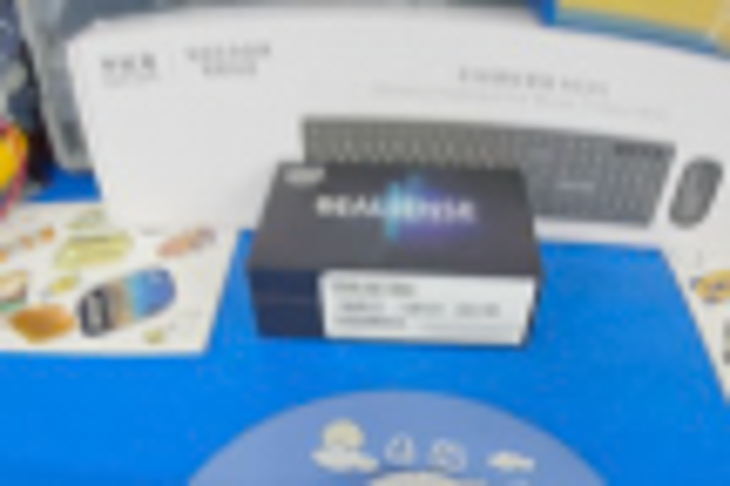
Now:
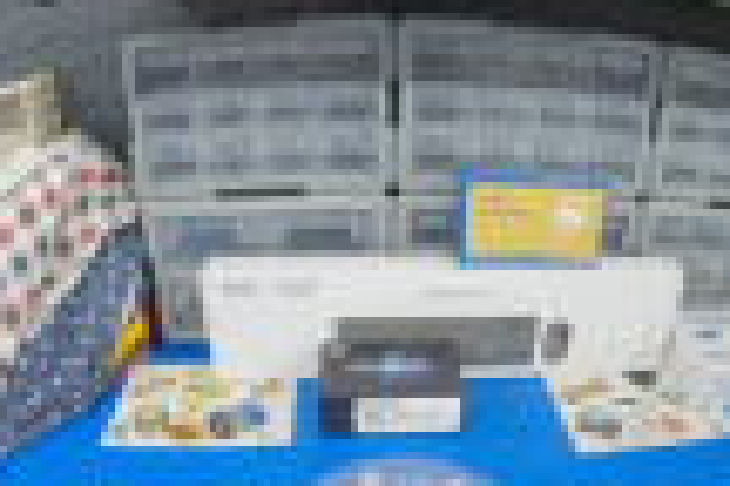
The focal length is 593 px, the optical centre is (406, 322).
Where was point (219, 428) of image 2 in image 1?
[94, 318]
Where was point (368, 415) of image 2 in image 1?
[347, 303]
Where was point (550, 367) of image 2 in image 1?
[679, 236]
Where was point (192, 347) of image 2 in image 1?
[85, 178]
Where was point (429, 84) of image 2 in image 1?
out of view
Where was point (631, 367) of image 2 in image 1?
out of view
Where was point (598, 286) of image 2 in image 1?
out of view
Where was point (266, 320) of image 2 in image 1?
[180, 123]
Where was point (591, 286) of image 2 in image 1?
out of view
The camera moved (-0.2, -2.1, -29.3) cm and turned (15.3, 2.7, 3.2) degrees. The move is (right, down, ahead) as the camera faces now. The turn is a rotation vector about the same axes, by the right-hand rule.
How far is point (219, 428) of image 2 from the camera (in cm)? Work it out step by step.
Match in image 1: (94, 318)
Lens distortion: too large to triangulate
Estimated depth ≈ 58.8 cm
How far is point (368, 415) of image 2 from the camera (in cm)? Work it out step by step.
Match in image 1: (347, 303)
Lens distortion: small
With the camera's turn undone = (347, 303) rotated by (-15.3, -2.7, -3.2) degrees = (320, 469)
Shift in y = 469 - 415 = 54 px
Pixels from centre = 469 - 322 = 147 px
Depth = (focal length * move down - pixels from centre * move ahead) / shift = (593 * (-2.1) - 147 * (-29.3)) / 54 = (-1245.3 - (-4307.1)) / 54 = 3061.8 / 54 = 56.7 cm
